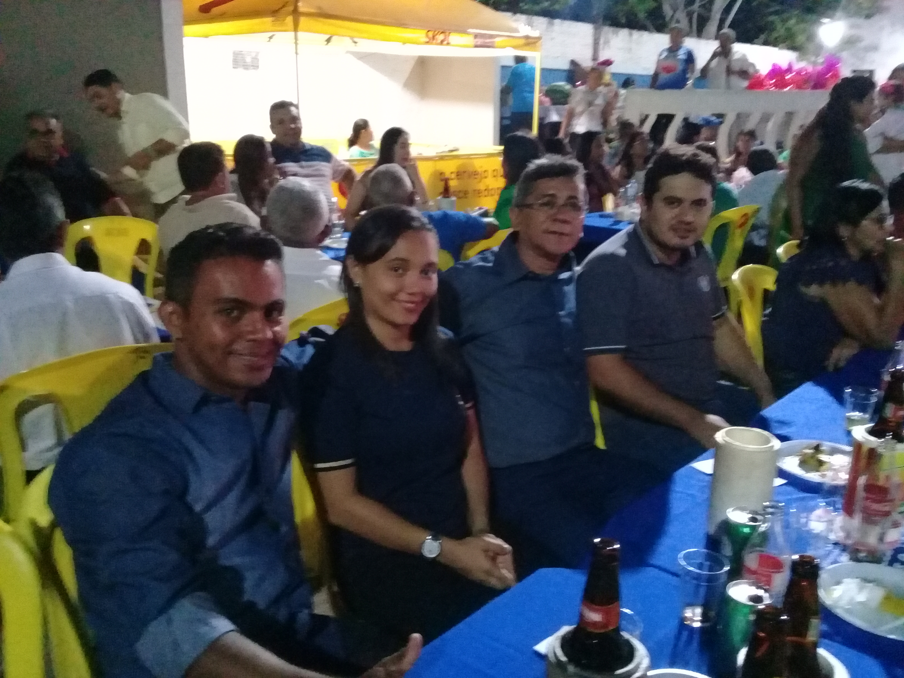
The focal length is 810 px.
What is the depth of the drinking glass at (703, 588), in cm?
111.5
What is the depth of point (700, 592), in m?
1.081
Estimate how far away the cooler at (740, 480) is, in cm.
131.0
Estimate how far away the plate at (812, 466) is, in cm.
160.7
